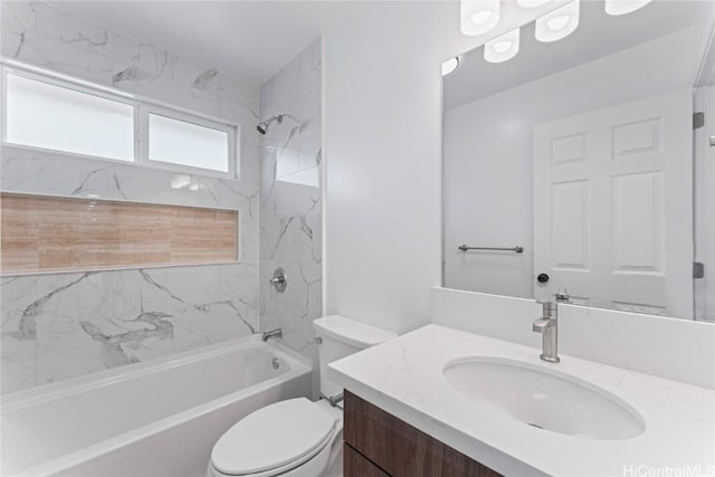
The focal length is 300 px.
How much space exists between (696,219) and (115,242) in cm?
258

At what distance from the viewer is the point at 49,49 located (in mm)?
1622

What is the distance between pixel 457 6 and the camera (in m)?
1.17

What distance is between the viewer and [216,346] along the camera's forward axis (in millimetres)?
2174

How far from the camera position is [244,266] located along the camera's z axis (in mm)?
2359

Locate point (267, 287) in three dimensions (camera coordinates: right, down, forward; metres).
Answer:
(-0.71, 0.39, 2.33)

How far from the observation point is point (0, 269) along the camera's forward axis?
1503mm

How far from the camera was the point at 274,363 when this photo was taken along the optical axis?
6.73 ft

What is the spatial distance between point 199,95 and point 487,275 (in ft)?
7.41

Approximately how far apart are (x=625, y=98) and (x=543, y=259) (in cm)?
50

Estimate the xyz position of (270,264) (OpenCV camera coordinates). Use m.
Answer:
(-0.67, 0.20, 2.29)

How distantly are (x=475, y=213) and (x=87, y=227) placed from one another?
6.97ft

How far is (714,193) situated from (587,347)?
479 millimetres

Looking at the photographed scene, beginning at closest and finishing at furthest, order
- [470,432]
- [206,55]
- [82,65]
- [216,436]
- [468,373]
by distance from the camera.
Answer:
[470,432] → [468,373] → [216,436] → [82,65] → [206,55]

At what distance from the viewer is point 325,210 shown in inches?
71.6

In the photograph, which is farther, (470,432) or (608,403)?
(608,403)

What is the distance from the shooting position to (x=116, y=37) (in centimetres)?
181

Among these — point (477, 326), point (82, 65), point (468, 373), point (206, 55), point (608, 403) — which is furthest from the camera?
point (206, 55)

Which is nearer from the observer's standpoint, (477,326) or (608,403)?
(608,403)

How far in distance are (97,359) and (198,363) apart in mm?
542

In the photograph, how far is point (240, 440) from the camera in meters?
1.11

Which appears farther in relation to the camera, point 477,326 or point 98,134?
point 98,134

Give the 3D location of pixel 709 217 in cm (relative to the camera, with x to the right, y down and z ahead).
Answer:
(84, -5, 70)
